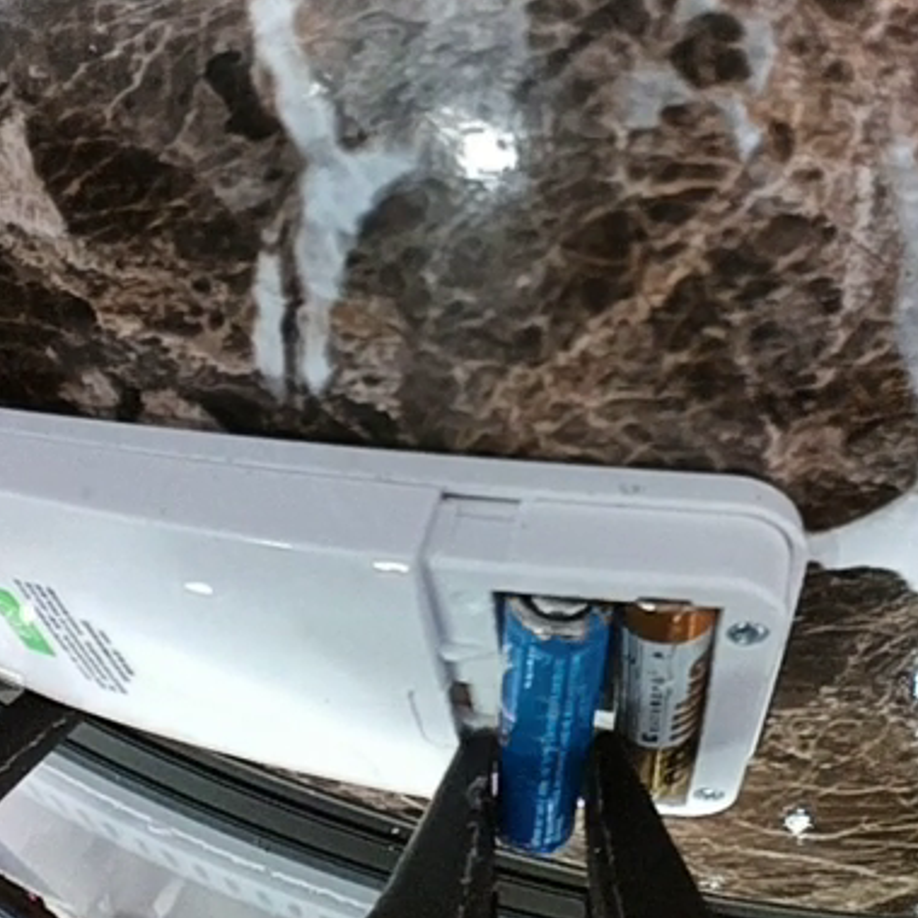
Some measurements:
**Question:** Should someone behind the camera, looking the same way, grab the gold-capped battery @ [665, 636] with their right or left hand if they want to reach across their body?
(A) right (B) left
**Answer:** B

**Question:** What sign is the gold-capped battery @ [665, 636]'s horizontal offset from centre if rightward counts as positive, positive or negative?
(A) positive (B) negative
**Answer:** A

